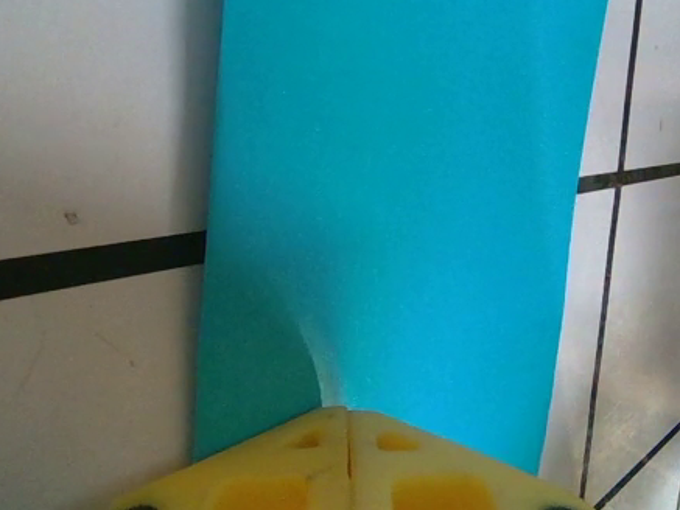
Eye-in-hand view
- which is nearer, point (604, 265) or point (297, 381)
A) point (297, 381) B) point (604, 265)
- A) point (297, 381)
- Is point (106, 271) further away from the camera than point (358, 263)?
A) Yes B) No
- B) No
- I'm trying to tell which is farther from the camera, point (343, 64) or point (584, 131).
A) point (584, 131) B) point (343, 64)
- A) point (584, 131)
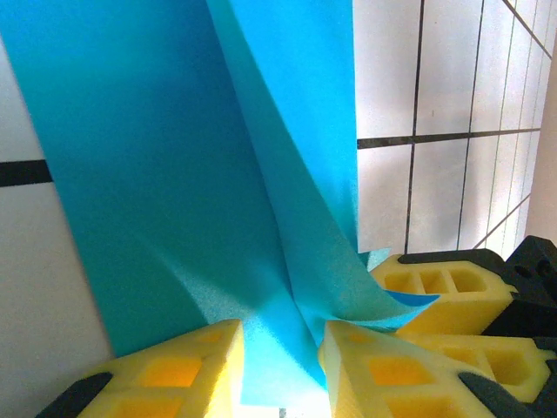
- which is nearer, point (528, 151) or point (306, 301)
A) point (306, 301) B) point (528, 151)
- A) point (306, 301)
- Is point (79, 172) further away from the camera than point (362, 290)?
A) Yes B) No
- B) No
- I'm trying to tell which is farther from the camera, point (265, 380) or point (97, 197).
A) point (265, 380) B) point (97, 197)
- A) point (265, 380)
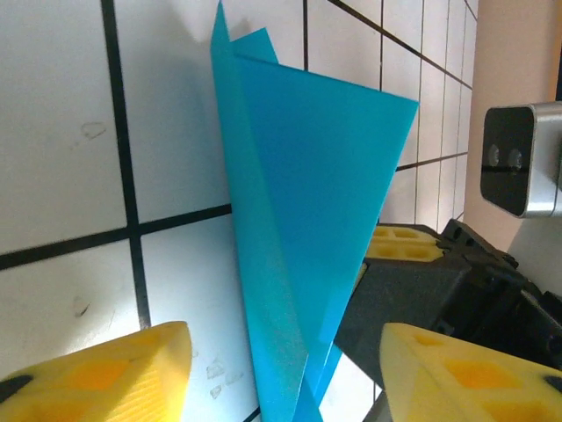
- which is nearer, point (53, 85) or point (351, 196)
A) point (351, 196) B) point (53, 85)
- B) point (53, 85)
- Is point (369, 403) further away from the camera than point (60, 322)?
A) No B) Yes
- B) Yes
- I'm trying to tell which is farther from the camera, point (248, 73) or point (467, 36).
A) point (248, 73) B) point (467, 36)
- B) point (467, 36)
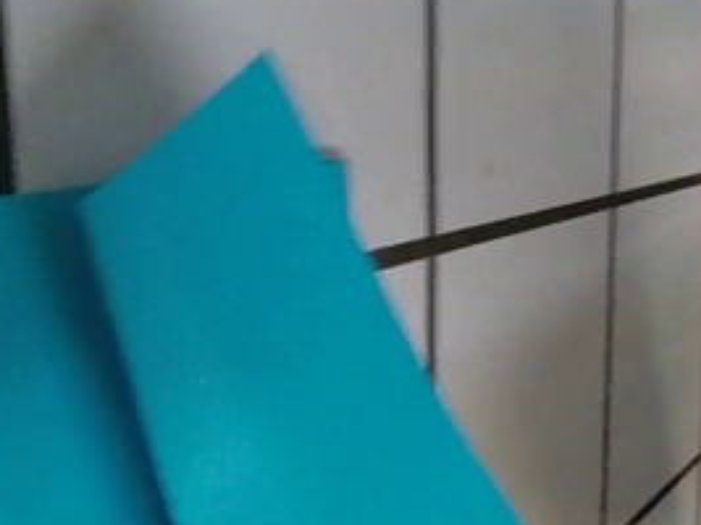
- which is nearer, point (395, 1) or point (179, 297)
A) point (179, 297) B) point (395, 1)
- A) point (179, 297)
- Is point (426, 290) further away from the camera than point (578, 263)?
A) No B) Yes
- A) No
- I'm trying to tell which is farther from the camera, point (594, 287) or point (308, 460).
A) point (594, 287) B) point (308, 460)
- A) point (594, 287)
